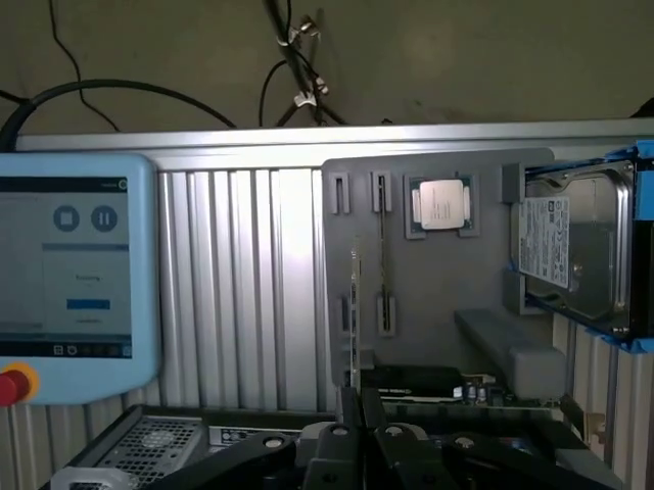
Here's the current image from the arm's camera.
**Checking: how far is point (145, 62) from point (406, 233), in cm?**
About 119.0 cm.

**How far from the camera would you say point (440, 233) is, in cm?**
About 36.5 cm.

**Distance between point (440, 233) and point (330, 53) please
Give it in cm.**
About 99.9 cm.

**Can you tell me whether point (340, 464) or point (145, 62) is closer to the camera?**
Point (340, 464).

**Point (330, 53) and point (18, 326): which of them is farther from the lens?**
Point (330, 53).

